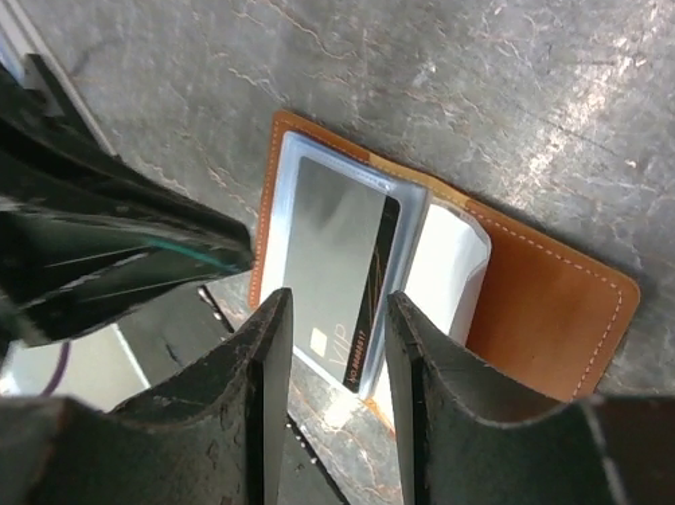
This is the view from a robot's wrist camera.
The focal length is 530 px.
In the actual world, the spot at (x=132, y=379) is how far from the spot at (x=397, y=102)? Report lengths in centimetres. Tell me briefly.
About 31.4 centimeters.
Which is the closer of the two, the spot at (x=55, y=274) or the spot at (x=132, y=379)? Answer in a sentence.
That's the spot at (x=55, y=274).
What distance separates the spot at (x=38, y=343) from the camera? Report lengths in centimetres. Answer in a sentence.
I'd estimate 19.4 centimeters.
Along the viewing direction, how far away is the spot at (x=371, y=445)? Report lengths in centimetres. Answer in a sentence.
It's 23.4 centimeters away.
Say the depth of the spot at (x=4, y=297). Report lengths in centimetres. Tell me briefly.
Somewhere near 17.3 centimeters.
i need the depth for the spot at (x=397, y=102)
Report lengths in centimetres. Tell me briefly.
18.9 centimeters.
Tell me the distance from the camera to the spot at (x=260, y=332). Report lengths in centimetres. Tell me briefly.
Roughly 11.1 centimeters.
